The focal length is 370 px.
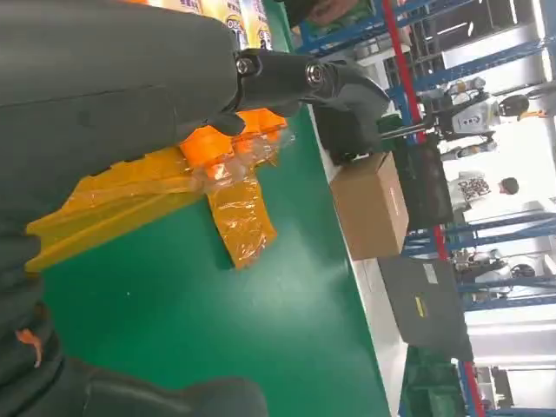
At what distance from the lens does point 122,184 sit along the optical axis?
0.344 m

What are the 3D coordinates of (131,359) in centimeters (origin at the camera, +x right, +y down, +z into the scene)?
(-12.4, 12.9, 32.3)

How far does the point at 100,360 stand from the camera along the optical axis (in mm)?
300

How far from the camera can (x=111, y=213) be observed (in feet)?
1.101

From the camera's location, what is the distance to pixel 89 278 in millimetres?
308

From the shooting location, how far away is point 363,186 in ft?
2.716

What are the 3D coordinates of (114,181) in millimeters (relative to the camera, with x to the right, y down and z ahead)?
(-144, -24, 337)

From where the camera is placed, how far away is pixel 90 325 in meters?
0.300

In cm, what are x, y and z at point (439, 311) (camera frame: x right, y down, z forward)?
(44.1, 28.3, 98.7)

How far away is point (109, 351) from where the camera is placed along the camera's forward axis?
30.8 centimetres

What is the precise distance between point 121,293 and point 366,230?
24.39 inches

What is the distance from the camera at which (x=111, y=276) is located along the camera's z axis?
324mm

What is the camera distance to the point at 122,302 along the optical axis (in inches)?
12.95
